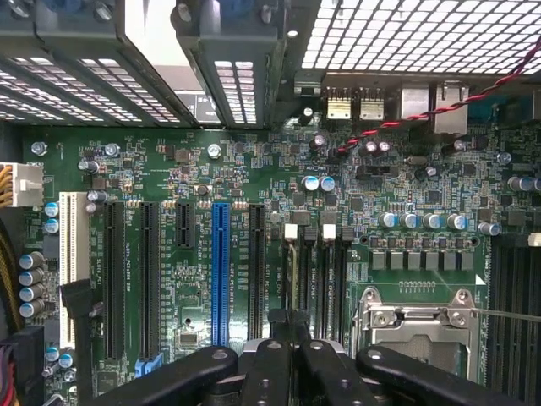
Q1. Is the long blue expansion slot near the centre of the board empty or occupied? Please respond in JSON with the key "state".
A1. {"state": "empty"}

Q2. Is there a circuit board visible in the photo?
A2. Yes, there is.

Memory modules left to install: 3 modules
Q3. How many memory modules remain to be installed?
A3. There are 3 modules left to install.

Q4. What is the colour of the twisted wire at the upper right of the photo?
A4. The twisted wire is red and black.

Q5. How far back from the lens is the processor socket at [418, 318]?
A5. Approximately 195 millimeters.

